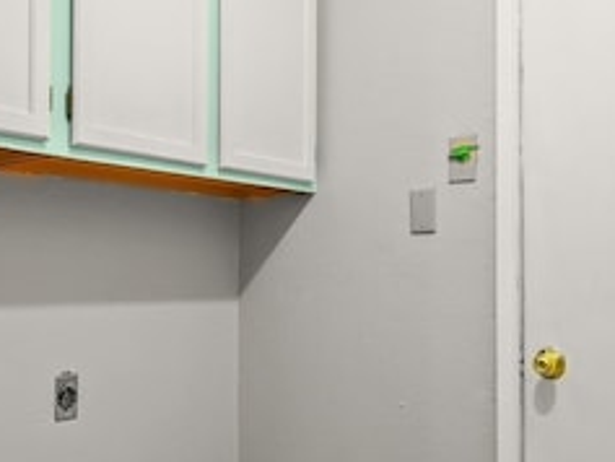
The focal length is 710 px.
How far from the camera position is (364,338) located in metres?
2.12

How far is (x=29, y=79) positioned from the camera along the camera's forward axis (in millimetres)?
1403

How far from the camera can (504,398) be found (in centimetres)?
186

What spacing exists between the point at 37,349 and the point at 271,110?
36.3 inches

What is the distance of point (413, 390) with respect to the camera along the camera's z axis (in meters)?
2.03

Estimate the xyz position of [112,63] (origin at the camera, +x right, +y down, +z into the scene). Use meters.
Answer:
(-0.45, -0.38, 1.59)

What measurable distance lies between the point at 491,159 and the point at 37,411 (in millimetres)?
1335

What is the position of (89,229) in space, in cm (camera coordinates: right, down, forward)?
(-61, 0, 189)

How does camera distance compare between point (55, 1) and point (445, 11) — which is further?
point (445, 11)

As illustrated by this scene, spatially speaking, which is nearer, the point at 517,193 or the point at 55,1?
the point at 55,1

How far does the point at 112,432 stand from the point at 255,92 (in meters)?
1.03

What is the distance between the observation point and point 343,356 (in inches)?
84.4

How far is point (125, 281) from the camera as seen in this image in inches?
78.1

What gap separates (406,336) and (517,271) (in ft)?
1.19

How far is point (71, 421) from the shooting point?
1804mm

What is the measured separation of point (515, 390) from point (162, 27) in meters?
1.25

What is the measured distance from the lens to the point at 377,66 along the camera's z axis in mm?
2134

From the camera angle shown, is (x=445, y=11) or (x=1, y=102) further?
(x=445, y=11)

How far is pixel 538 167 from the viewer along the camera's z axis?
1860 millimetres

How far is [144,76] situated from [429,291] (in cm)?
96

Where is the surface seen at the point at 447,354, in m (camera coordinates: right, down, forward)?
(0.36, 0.34, 1.98)
